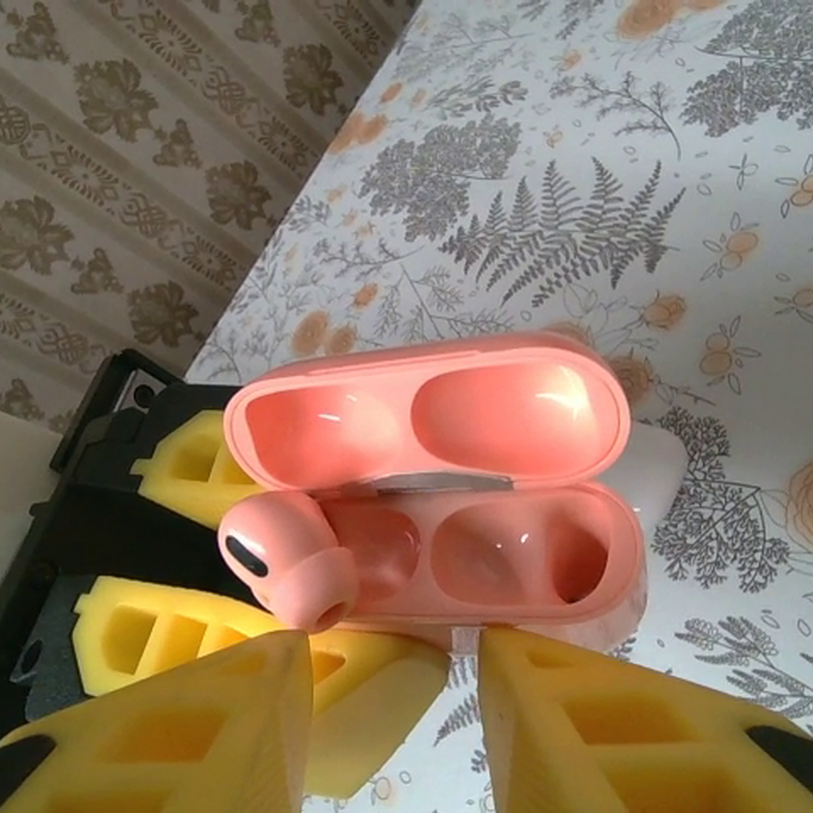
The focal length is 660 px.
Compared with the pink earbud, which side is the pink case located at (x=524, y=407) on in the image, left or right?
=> right
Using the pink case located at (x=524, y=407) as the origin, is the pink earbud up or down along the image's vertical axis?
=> down
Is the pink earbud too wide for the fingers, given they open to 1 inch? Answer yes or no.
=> no
